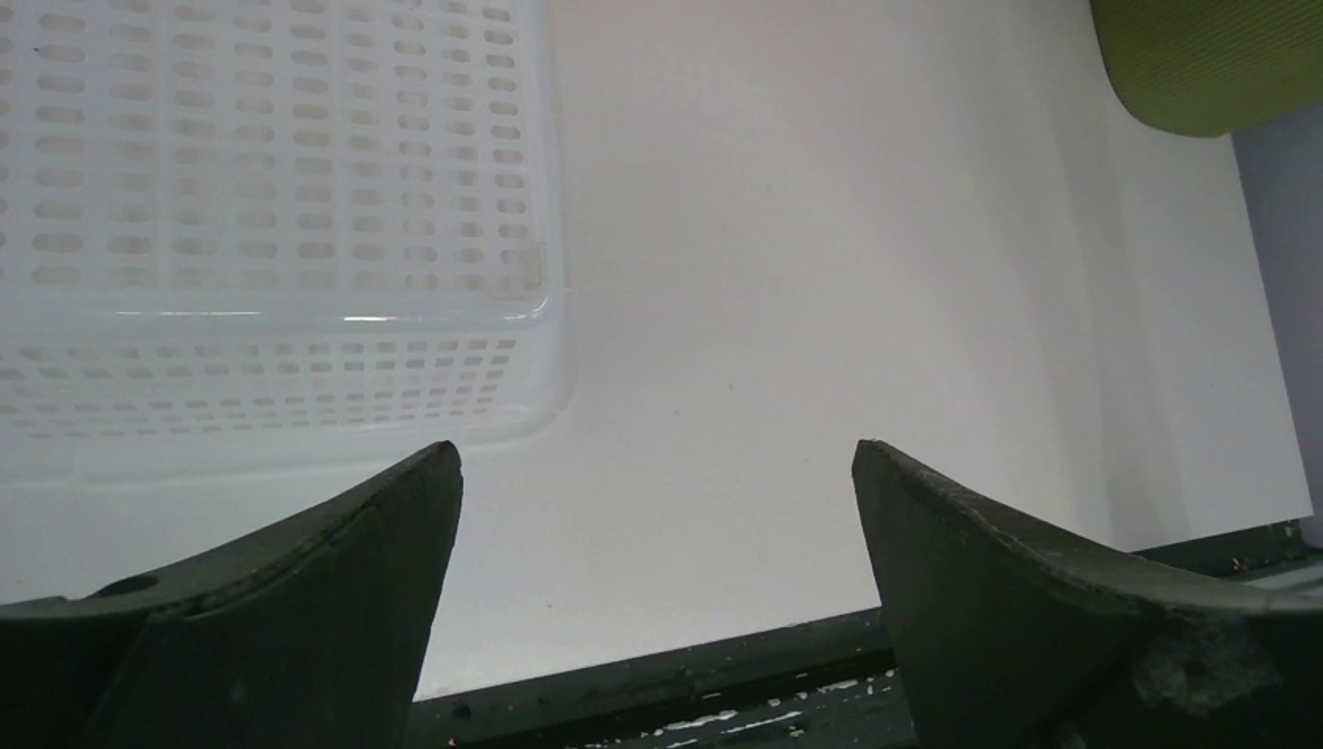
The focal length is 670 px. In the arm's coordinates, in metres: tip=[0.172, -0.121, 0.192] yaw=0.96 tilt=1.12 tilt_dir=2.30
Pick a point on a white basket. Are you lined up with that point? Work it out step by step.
White basket: pixel (283, 269)
Where the gripper would land if it went straight down: (496, 483)
Offset right in the image ≈ -0.086 m
Offset up in the image ≈ 0.062 m
Image right, in the arm's axes = (cos(yaw), sin(yaw)) = (cos(0.96), sin(0.96)) = (0.574, 0.819)
Image up, in the arm's axes = (-sin(yaw), cos(yaw)) = (-0.819, 0.574)
Move = offset right × image right + offset up × image up = -0.086 × (0.574, 0.819) + 0.062 × (-0.819, 0.574) = (-0.100, -0.035) m
Goal = tip + move = (0.172, -0.121) + (-0.100, -0.035) = (0.072, -0.156) m
Distance to move = √((-0.100)² + (-0.035)²) = 0.106 m
Lined up (within 0.02 m)? 0.106 ≥ 0.02, so no
